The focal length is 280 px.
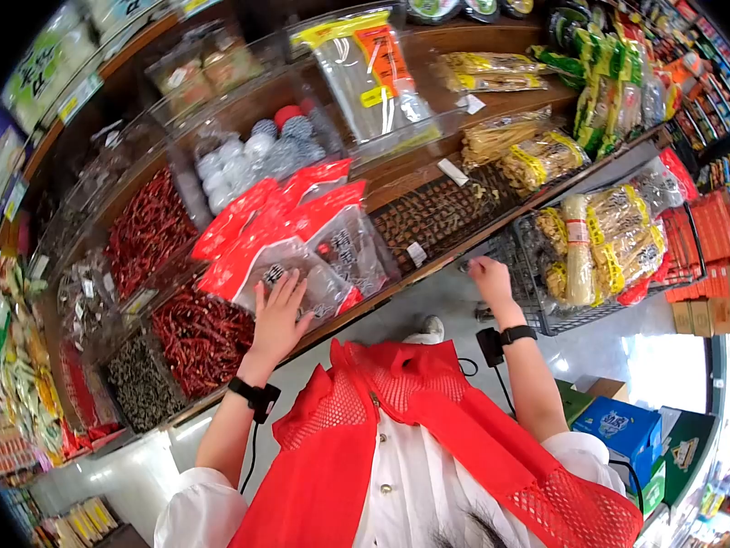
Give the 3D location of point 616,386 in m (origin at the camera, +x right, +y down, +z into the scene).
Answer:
(1.720, 0.741, 1.226)

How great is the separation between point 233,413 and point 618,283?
93.2 cm

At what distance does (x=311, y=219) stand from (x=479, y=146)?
509 millimetres

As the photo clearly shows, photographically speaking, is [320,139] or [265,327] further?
[320,139]

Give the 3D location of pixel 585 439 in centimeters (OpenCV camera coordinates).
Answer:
(22.8, 16.8, 18.5)

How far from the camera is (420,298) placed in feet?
4.544

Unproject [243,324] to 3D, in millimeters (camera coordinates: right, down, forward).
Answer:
(-277, 109, 588)

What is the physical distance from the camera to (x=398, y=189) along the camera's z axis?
0.754 metres

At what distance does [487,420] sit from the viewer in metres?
0.266

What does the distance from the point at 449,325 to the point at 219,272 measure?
1252 millimetres

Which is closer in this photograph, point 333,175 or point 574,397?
point 333,175

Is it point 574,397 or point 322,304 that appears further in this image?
point 574,397

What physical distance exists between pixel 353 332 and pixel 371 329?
0.087 meters

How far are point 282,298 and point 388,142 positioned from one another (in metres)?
0.369

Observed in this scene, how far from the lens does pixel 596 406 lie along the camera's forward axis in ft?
2.776

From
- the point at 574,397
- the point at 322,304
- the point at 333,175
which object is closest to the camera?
the point at 333,175

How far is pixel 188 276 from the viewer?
0.549 meters

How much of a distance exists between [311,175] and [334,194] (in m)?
0.058

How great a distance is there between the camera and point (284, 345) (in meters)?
0.417

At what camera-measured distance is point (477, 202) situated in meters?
0.748

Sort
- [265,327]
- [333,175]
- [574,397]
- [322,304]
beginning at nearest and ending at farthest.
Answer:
[265,327], [333,175], [322,304], [574,397]

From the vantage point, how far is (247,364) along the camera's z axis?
38.0 centimetres

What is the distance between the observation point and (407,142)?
574 millimetres
